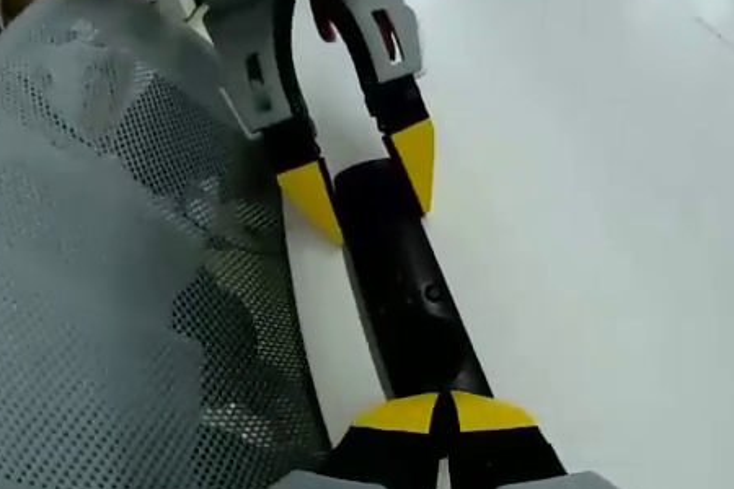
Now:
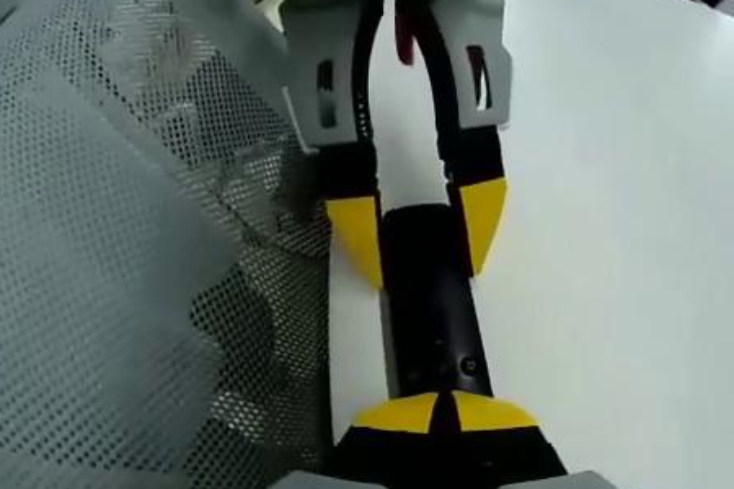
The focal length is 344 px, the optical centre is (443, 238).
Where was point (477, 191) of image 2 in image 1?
[408, 135]
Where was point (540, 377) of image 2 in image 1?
[505, 301]
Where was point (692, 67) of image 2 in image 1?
[616, 3]
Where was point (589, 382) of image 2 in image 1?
[554, 298]
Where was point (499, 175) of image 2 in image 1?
[425, 116]
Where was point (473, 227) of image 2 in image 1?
[412, 167]
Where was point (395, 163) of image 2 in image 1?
[334, 133]
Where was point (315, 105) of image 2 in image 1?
[250, 95]
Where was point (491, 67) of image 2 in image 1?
[397, 25]
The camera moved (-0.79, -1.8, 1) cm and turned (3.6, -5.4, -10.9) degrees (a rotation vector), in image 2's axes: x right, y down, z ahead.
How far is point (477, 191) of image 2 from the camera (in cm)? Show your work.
Match in image 1: (408, 135)
Lens distortion: small
Without the rotation = (408, 135) rotated by (-3.6, 5.4, 10.9) degrees = (458, 157)
Parallax in y = 157 - 191 = -34 px
Pixels from centre = 157 - 238 = -81 px
Depth = (focal length · move down - pixels from centre · move ahead) / parallax = (344 · (-1.8) - (-81) · 1) / (-34) = (-619.2 - (-81)) / (-34) = -538.2 / (-34) = 15.8 cm
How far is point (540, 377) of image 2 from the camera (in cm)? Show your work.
Match in image 1: (505, 301)
Lens distortion: too large to triangulate
Depth by eye ≈ 14.6 cm
